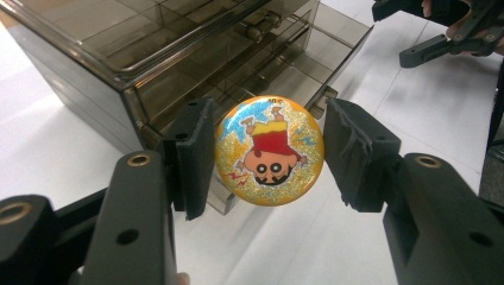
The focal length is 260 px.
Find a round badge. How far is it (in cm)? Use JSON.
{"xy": [270, 140], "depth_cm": 9.5}
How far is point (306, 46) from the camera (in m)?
0.305
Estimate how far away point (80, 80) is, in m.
0.145
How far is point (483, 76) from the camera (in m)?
0.326
